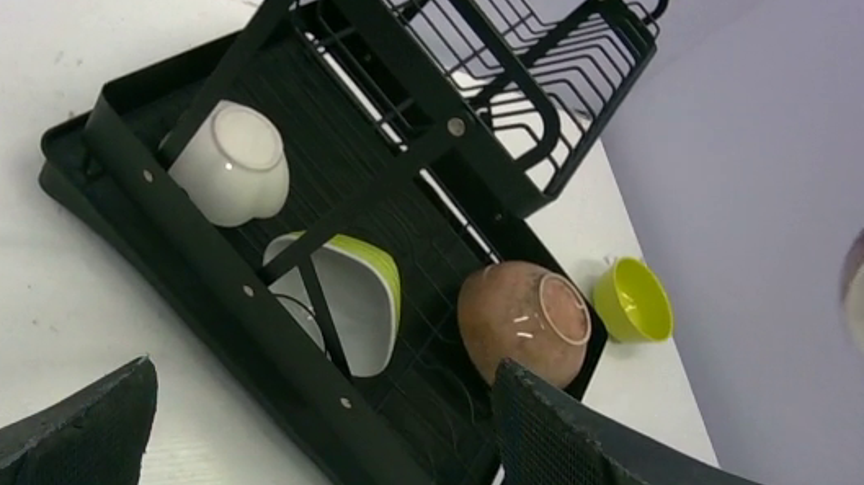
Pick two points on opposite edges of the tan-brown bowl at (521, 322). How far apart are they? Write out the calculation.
Physical span ≈ 11.8 cm
Opposite edges: (458, 321), (592, 327)
Span in pixels = √((592 - 458)² + (327 - 321)²) = 134 px
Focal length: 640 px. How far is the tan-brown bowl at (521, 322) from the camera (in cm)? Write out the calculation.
Distance from the camera = focal length × physical span / span in pixels = 640 × 11.8 / 134 = 56.4 cm
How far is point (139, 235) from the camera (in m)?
0.426
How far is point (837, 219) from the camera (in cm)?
78.3
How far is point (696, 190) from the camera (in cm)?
92.2
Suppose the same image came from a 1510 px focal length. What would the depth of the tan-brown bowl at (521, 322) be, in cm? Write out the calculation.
Distance from the camera = focal length × physical span / span in pixels = 1510 × 11.8 / 134 = 133.0 cm
